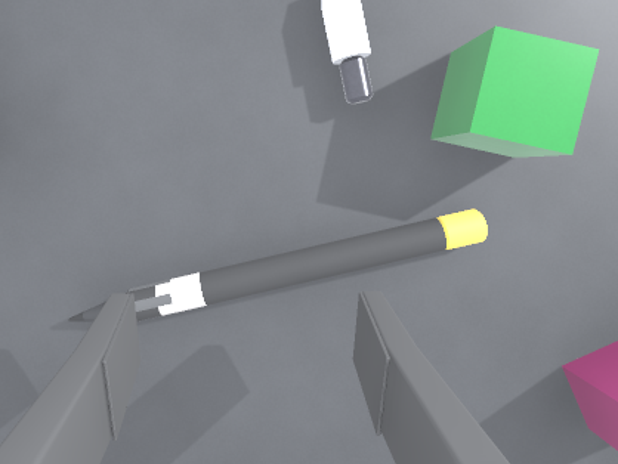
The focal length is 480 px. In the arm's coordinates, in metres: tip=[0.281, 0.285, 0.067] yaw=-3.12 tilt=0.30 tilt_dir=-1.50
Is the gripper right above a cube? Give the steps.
Cube: pixel (515, 93)
Where the gripper would land: (248, 298)
Error right in the picture ≈ 0.072 m
Error up in the picture ≈ 0.063 m
Picture right, in the arm's axes = (cos(yaw), sin(yaw)) = (cos(-3.12), sin(-3.12)) = (-1.000, -0.022)
Picture up, in the arm's axes = (-sin(yaw), cos(yaw)) = (0.022, -1.000)
Move = error right * picture right + error up * picture up = 0.072 * (-1.000, -0.022) + 0.063 * (0.022, -1.000) = (-0.071, -0.065) m
Target = tip + move = (0.281, 0.285) + (-0.071, -0.065) = (0.210, 0.220) m
Length of the move = sqrt((-0.071)^2 + (-0.065)^2) = 0.096 m
Lined up (within 0.02 m)? 0.096 >= 0.02, so no
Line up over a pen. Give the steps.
Pen: pixel (303, 265)
Where the gripper would land: (248, 298)
Error right in the picture ≈ 0.017 m
Error up in the picture ≈ 0.013 m
Picture right, in the arm's axes = (cos(yaw), sin(yaw)) = (cos(-3.12), sin(-3.12)) = (-1.000, -0.022)
Picture up, in the arm's axes = (-sin(yaw), cos(yaw)) = (0.022, -1.000)
Move = error right * picture right + error up * picture up = 0.017 * (-1.000, -0.022) + 0.013 * (0.022, -1.000) = (-0.017, -0.013) m
Target = tip + move = (0.281, 0.285) + (-0.017, -0.013) = (0.264, 0.272) m
Length of the move = sqrt((-0.017)^2 + (-0.013)^2) = 0.021 m
Lined up before the move (within 0.02 m)? 0.021 >= 0.02, so no
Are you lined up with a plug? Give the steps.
Plug: pixel (348, 36)
Where the gripper would land: (248, 298)
Error right in the picture ≈ 0.031 m
Error up in the picture ≈ 0.083 m
Picture right, in the arm's axes = (cos(yaw), sin(yaw)) = (cos(-3.12), sin(-3.12)) = (-1.000, -0.022)
Picture up, in the arm's axes = (-sin(yaw), cos(yaw)) = (0.022, -1.000)
Move = error right * picture right + error up * picture up = 0.031 * (-1.000, -0.022) + 0.083 * (0.022, -1.000) = (-0.029, -0.084) m
Target = tip + move = (0.281, 0.285) + (-0.029, -0.084) = (0.252, 0.201) m
Length of the move = sqrt((-0.029)^2 + (-0.084)^2) = 0.089 m
Lined up (within 0.02 m)? 0.089 >= 0.02, so no
